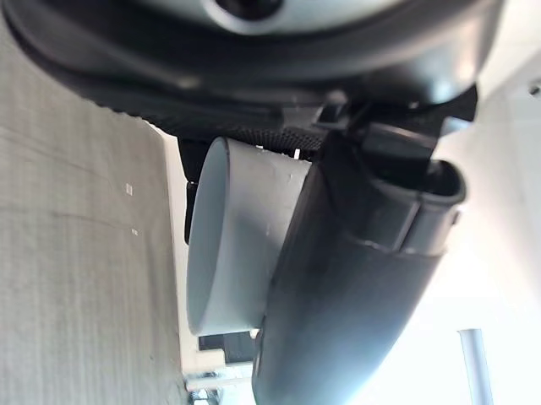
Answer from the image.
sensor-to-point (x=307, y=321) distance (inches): 2.5
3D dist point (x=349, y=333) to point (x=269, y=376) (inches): 1.4
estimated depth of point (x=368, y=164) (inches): 2.2
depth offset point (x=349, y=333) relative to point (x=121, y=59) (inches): 0.9
